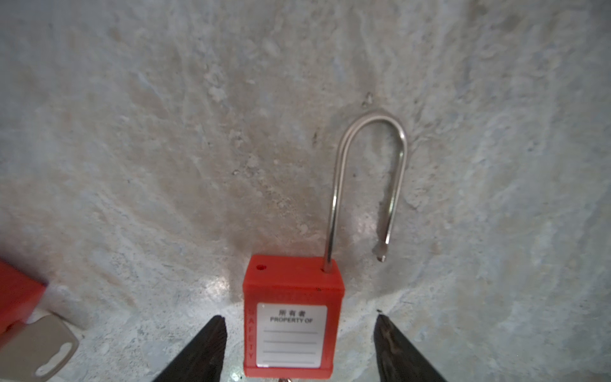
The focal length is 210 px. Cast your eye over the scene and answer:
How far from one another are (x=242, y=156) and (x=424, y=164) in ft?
0.243

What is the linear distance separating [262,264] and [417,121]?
0.082m

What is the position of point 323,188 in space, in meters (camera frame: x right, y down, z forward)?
(0.012, -0.007, 0.090)

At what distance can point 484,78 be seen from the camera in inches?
3.07

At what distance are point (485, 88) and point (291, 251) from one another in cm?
9.6

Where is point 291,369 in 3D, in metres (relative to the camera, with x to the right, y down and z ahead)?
(-0.001, 0.064, 0.090)

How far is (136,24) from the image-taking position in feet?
0.231

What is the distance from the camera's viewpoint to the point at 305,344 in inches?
3.42

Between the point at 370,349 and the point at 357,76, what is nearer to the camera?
the point at 357,76

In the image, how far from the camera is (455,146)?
0.085m

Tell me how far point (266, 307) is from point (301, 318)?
14 mm

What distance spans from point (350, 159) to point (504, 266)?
0.306ft

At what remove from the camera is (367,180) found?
0.089 meters

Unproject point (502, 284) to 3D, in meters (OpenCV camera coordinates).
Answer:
(0.104, 0.037, 0.107)

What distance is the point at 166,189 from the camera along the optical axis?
8.8cm

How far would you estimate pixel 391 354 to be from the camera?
0.237 feet

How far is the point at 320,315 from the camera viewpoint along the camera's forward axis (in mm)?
83

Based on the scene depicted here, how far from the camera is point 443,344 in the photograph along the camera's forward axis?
11.9cm

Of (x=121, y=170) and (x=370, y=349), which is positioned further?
(x=370, y=349)

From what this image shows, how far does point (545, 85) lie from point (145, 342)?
0.674 ft
